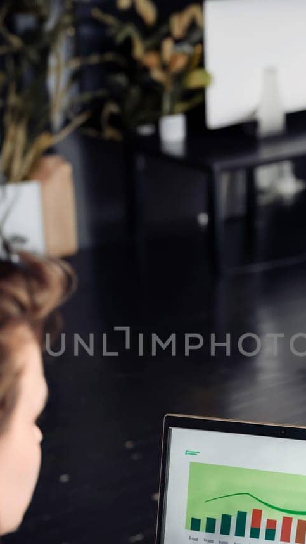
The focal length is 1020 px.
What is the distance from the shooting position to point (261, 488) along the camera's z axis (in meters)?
1.27

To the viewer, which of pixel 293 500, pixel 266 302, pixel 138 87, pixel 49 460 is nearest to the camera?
pixel 293 500

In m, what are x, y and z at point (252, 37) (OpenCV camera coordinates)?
(0.49, -1.15, 5.08)

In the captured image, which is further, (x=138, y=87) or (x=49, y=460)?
(x=138, y=87)

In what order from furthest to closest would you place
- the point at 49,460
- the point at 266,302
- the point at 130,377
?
1. the point at 266,302
2. the point at 130,377
3. the point at 49,460

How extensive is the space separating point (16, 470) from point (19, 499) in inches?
1.7

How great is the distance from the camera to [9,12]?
535 cm

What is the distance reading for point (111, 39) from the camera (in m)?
5.57

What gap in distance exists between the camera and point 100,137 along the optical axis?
5.61m

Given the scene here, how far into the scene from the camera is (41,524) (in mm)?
2817

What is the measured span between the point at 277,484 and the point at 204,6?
12.8 feet

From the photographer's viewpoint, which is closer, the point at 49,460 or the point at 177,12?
the point at 49,460

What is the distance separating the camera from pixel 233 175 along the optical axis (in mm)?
6181

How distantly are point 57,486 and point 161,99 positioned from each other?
2.90 meters

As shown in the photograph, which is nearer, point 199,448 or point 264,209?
point 199,448

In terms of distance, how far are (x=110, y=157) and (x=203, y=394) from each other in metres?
2.44

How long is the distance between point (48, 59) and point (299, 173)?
2152 millimetres

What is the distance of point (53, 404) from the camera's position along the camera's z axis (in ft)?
11.9

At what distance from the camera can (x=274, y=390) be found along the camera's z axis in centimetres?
364

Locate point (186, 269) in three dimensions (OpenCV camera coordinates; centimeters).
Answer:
(17, -1, 517)

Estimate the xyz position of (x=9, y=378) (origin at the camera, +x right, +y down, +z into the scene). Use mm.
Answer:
(-113, 84, 803)

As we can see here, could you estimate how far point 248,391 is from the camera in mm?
3633

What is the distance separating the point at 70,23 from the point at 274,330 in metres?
1.92
